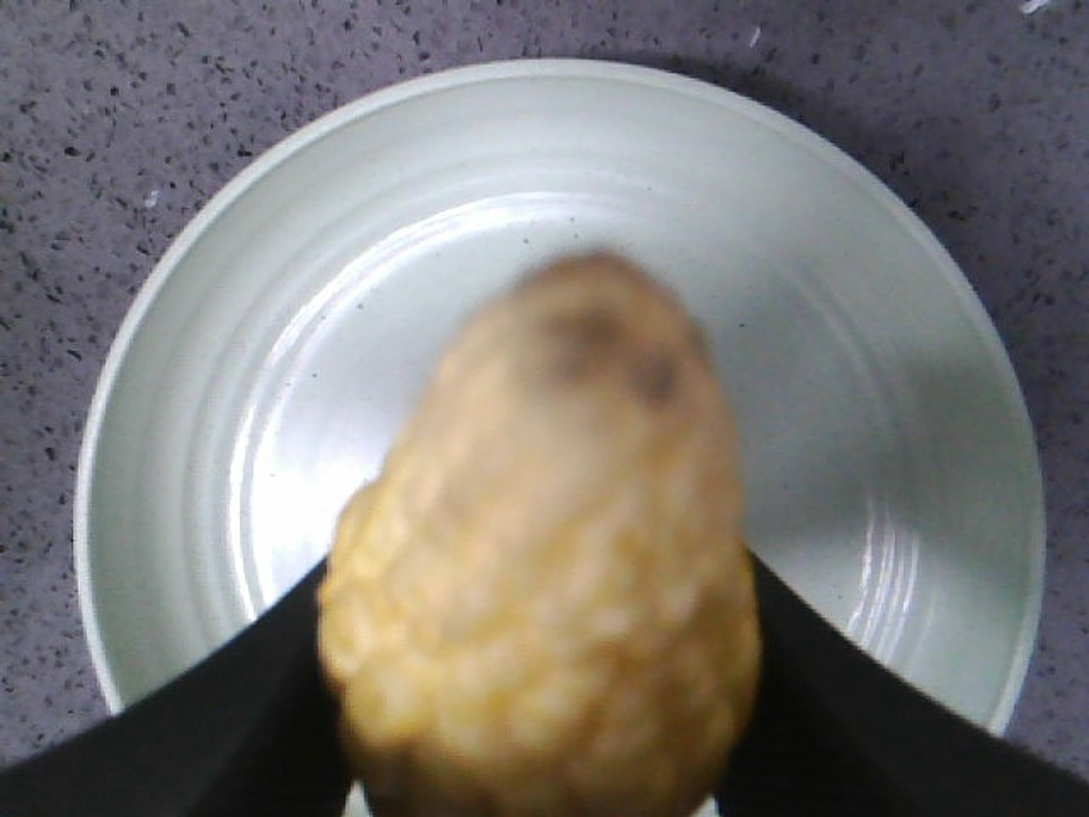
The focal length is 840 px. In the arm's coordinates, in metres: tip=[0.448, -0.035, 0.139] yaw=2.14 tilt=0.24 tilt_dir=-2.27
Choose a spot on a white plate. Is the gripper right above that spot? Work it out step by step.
White plate: pixel (281, 339)
Where the gripper would land: (547, 593)
Error right in the picture ≈ -0.065 m
Error up in the picture ≈ 0.028 m
Picture right, in the arm's axes = (cos(yaw), sin(yaw)) = (cos(2.14), sin(2.14)) = (-0.539, 0.842)
Picture up, in the arm's axes = (-sin(yaw), cos(yaw)) = (-0.842, -0.539)
Move = error right * picture right + error up * picture up = -0.065 * (-0.539, 0.842) + 0.028 * (-0.842, -0.539) = (0.011, -0.070) m
Target = tip + move = (0.448, -0.035) + (0.011, -0.070) = (0.459, -0.105) m
Distance to move = sqrt(0.011^2 + (-0.070)^2) = 0.071 m
Lined up (within 0.02 m)? 0.071 >= 0.02, so no
